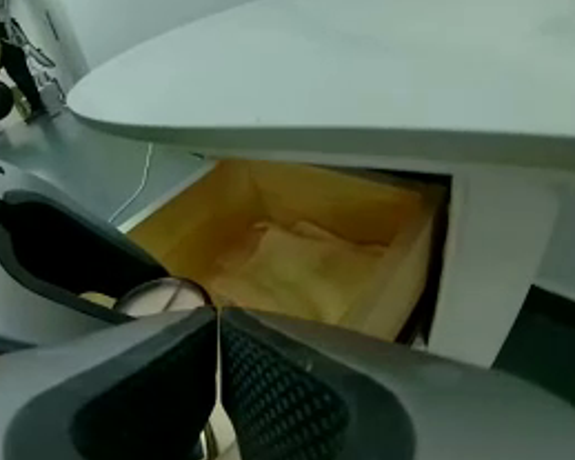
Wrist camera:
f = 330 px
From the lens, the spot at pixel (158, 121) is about four inches away.
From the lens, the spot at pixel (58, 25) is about ninety-three inches away.
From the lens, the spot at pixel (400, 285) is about nine inches away.
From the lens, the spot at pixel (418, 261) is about nine inches away.
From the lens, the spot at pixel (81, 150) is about ninety-one inches away.
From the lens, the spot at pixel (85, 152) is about eighty-nine inches away.
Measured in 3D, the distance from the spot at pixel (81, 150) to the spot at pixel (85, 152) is three inches.
